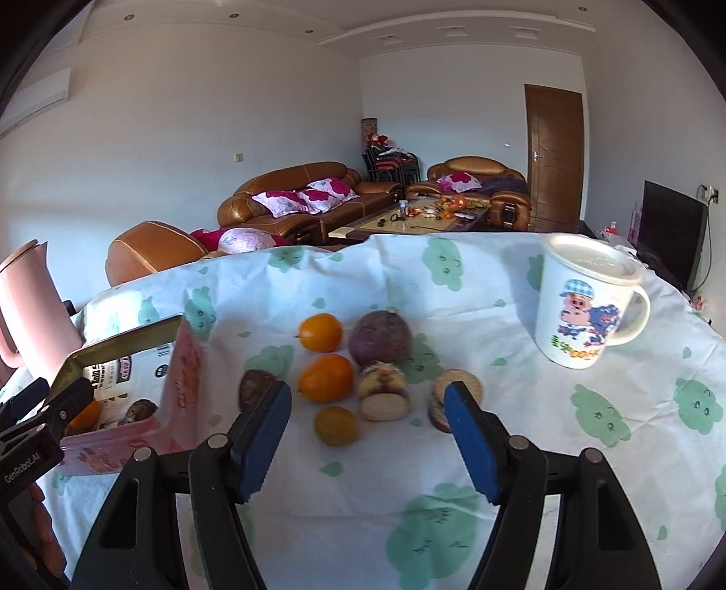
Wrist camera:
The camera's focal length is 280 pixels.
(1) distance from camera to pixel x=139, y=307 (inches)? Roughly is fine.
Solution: 11
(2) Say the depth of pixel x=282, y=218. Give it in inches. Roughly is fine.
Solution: 82
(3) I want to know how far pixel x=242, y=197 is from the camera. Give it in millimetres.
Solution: 2263
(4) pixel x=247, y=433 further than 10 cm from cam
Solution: No
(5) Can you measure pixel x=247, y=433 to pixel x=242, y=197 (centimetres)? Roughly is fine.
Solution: 270
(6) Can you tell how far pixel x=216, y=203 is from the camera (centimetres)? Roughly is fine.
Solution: 229
